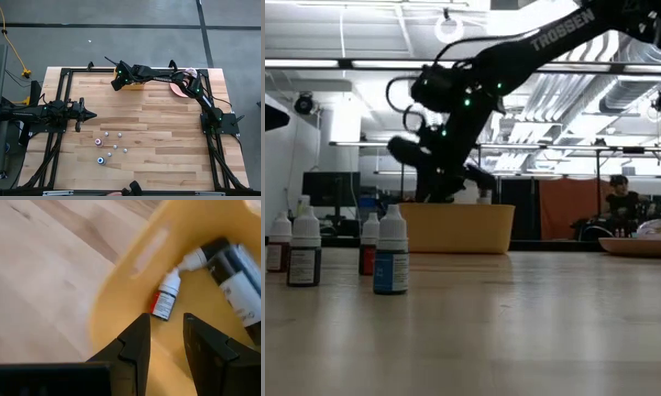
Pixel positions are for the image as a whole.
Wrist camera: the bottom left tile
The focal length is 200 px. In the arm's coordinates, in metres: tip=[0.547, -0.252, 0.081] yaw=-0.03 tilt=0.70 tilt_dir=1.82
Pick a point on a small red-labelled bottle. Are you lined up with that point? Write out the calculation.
Small red-labelled bottle: pixel (164, 297)
Going straight down, the gripper lands at: (180, 331)
Error right in the picture ≈ -0.010 m
Error up in the picture ≈ 0.027 m
Picture right, in the arm's axes = (cos(yaw), sin(yaw)) = (cos(-0.03), sin(-0.03)) = (1.000, -0.030)
Picture up, in the arm's axes = (-sin(yaw), cos(yaw)) = (0.030, 1.000)
Move = error right × picture right + error up × picture up = -0.010 × (1.000, -0.030) + 0.027 × (0.030, 1.000) = (-0.009, 0.027) m
Target = tip + move = (0.547, -0.252) + (-0.009, 0.027) = (0.538, -0.225) m
Length of the move = √((-0.009)² + 0.027²) = 0.028 m
Lined up (within 0.02 m)? 0.028 ≥ 0.02, so no
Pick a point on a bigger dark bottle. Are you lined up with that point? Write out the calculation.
Bigger dark bottle: pixel (251, 300)
Going straight down, the gripper lands at: (180, 331)
Error right in the picture ≈ 0.054 m
Error up in the picture ≈ 0.018 m
Picture right, in the arm's axes = (cos(yaw), sin(yaw)) = (cos(-0.03), sin(-0.03)) = (1.000, -0.030)
Picture up, in the arm's axes = (-sin(yaw), cos(yaw)) = (0.030, 1.000)
Move = error right × picture right + error up × picture up = 0.054 × (1.000, -0.030) + 0.018 × (0.030, 1.000) = (0.055, 0.016) m
Target = tip + move = (0.547, -0.252) + (0.055, 0.016) = (0.602, -0.236) m
Length of the move = √(0.055² + 0.016²) = 0.057 m
Lined up (within 0.02 m)? 0.057 ≥ 0.02, so no
